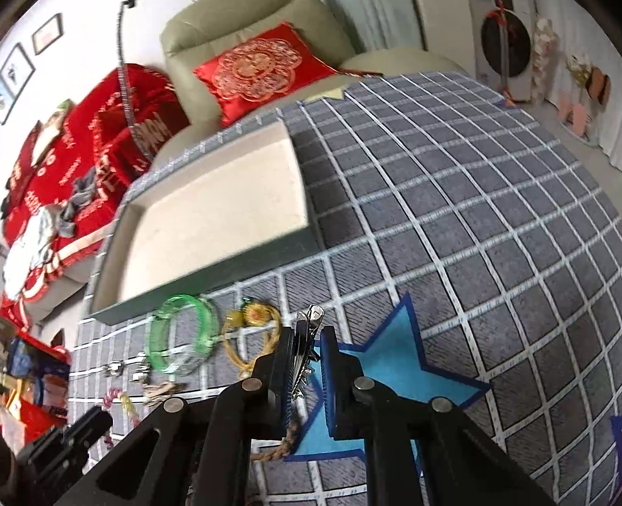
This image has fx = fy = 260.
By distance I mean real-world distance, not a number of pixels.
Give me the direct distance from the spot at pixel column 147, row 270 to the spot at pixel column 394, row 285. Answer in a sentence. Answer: distance from the spot at pixel column 147, row 270 to the spot at pixel column 394, row 285 is roughly 27.5 cm
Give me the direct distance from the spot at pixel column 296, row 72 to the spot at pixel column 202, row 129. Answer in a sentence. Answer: distance from the spot at pixel column 296, row 72 to the spot at pixel column 202, row 129 is roughly 36.7 cm
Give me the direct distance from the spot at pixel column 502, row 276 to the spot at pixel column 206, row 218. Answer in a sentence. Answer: distance from the spot at pixel column 502, row 276 to the spot at pixel column 206, row 218 is roughly 29.7 cm
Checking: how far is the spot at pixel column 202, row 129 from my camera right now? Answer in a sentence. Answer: The spot at pixel column 202, row 129 appears at a camera distance of 73.8 cm.
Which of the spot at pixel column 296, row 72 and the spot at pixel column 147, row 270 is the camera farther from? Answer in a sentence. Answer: Depth comparison of the spot at pixel column 296, row 72 and the spot at pixel column 147, row 270: the farther is the spot at pixel column 296, row 72.
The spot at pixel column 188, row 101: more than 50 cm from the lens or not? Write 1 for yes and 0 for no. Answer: 1
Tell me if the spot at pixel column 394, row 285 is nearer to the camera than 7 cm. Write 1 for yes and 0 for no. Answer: 0
